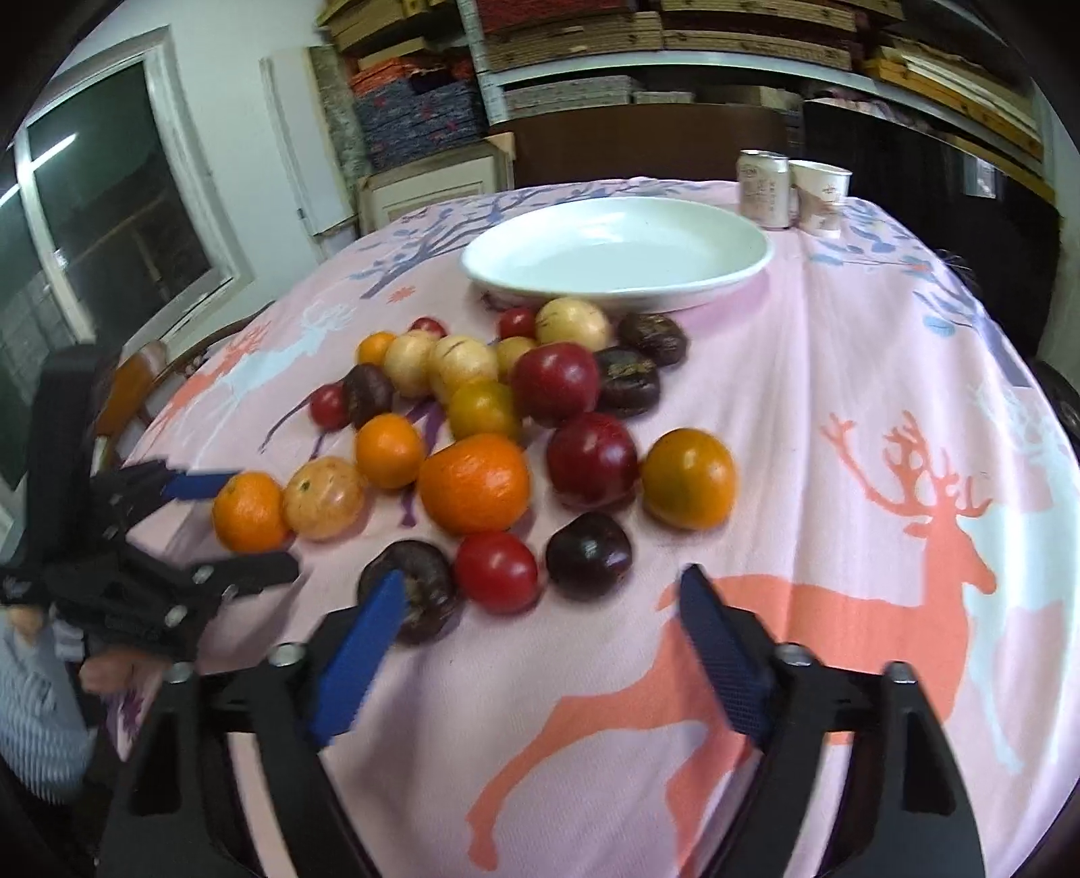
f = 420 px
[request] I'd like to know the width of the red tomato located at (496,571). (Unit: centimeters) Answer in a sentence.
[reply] In reality, the red tomato located at (496,571) is 3.0 cm wide.
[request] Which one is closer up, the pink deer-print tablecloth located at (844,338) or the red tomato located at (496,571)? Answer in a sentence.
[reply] Out of the pink deer-print tablecloth located at (844,338) and the red tomato located at (496,571), closest to the camera is the red tomato.
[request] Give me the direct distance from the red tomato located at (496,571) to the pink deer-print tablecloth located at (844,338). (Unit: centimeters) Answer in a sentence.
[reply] The pink deer-print tablecloth located at (844,338) lies at a distance from the red tomato located at (496,571) of about 26.1 cm.
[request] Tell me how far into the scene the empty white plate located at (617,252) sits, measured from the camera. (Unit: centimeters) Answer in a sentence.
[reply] Relative to the camera, the empty white plate located at (617,252) sits at a depth of 34.8 cm.
